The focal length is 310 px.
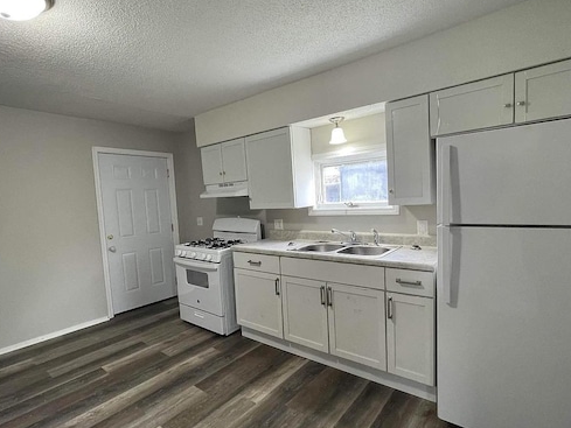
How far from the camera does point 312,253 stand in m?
2.47

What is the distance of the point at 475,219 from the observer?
5.13ft

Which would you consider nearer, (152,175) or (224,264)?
(224,264)

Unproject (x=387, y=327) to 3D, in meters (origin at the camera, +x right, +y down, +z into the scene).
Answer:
(0.70, 0.79, 2.10)

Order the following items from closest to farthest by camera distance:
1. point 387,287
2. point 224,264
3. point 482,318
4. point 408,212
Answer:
1. point 482,318
2. point 387,287
3. point 408,212
4. point 224,264

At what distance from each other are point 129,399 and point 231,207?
2418 millimetres

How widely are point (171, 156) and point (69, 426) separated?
3.33 metres

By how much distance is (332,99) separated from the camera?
2.56m

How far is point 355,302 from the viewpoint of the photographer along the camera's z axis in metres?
2.24

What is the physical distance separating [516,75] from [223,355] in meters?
2.95

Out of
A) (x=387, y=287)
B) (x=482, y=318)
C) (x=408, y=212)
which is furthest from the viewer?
(x=408, y=212)

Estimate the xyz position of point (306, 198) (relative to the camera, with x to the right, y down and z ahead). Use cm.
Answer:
(21, -14, 308)

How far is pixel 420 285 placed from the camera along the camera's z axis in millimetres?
1940

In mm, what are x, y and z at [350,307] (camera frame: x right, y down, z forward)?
(485, 702, 2262)

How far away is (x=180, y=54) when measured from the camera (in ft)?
7.22

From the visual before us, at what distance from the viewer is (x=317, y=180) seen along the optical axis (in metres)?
3.22

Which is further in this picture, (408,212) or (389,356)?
(408,212)

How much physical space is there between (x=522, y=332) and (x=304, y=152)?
2.21 m

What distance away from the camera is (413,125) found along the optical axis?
86.5 inches

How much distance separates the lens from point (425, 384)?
1.98m

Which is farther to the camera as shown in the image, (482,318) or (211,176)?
(211,176)

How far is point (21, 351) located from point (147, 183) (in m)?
2.26

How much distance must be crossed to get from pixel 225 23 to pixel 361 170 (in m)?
1.69
